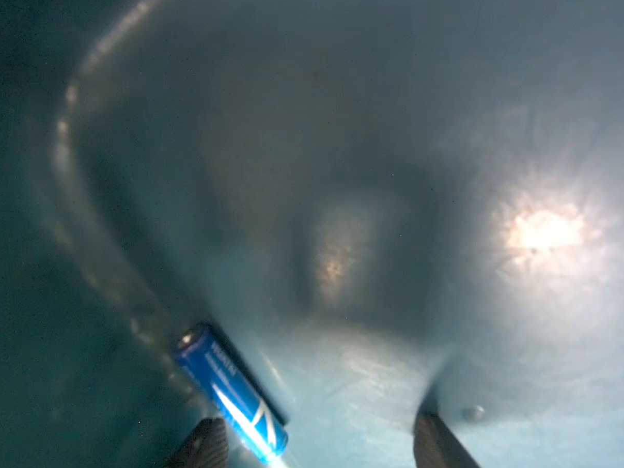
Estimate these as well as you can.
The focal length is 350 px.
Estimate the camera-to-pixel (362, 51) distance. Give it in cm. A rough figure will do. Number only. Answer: 5
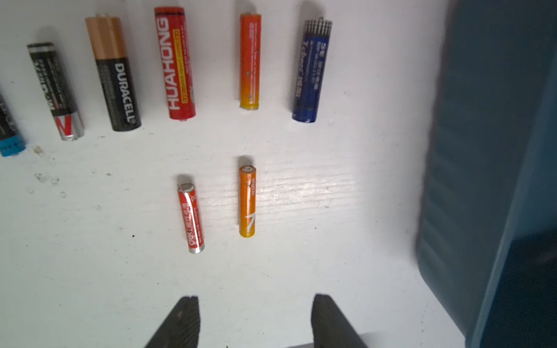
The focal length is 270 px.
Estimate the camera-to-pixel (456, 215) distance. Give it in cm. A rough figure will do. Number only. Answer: 16
